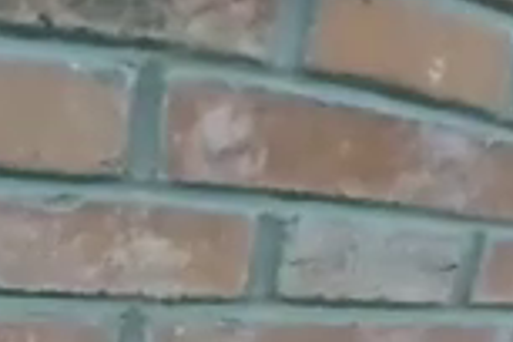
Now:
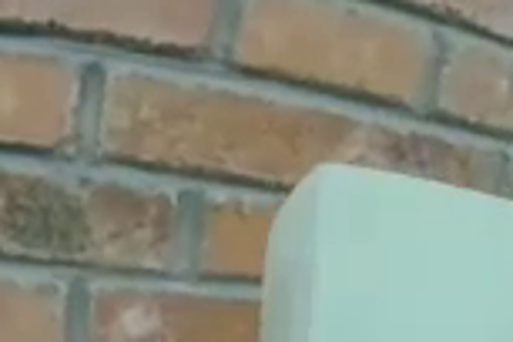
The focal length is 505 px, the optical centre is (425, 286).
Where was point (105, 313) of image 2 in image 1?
[182, 113]
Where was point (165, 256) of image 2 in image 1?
[267, 40]
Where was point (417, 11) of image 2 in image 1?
out of view
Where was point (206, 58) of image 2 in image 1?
out of view
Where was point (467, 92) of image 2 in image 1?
out of view
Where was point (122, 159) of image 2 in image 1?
out of view
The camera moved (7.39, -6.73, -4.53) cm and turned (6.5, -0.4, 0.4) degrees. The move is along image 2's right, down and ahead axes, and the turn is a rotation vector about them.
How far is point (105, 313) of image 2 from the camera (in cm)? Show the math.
Same point in image 1: (182, 113)
Lens distortion: too large to triangulate
Estimated depth ≈ 25.9 cm
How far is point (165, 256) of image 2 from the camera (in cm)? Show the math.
Same point in image 1: (267, 40)
Lens distortion: too large to triangulate
Estimated depth ≈ 26.4 cm
